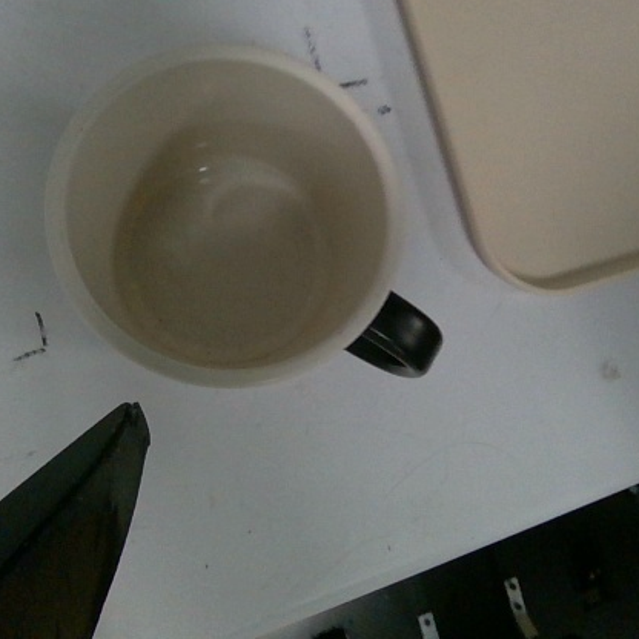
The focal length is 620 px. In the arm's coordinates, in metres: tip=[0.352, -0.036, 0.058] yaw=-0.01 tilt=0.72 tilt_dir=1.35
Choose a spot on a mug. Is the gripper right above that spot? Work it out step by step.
Mug: at (225, 212)
Where the gripper would land: (275, 394)
Error right in the picture ≈ -0.025 m
Error up in the picture ≈ 0.072 m
Picture right, in the arm's axes = (cos(yaw), sin(yaw)) = (cos(-0.01), sin(-0.01)) = (1.000, -0.010)
Picture up, in the arm's axes = (-sin(yaw), cos(yaw)) = (0.010, 1.000)
Move = error right * picture right + error up * picture up = -0.025 * (1.000, -0.010) + 0.072 * (0.010, 1.000) = (-0.024, 0.072) m
Target = tip + move = (0.352, -0.036) + (-0.024, 0.072) = (0.328, 0.036) m
Length of the move = sqrt((-0.024)^2 + 0.072^2) = 0.076 m
Lined up (within 0.02 m)? 0.076 >= 0.02, so no
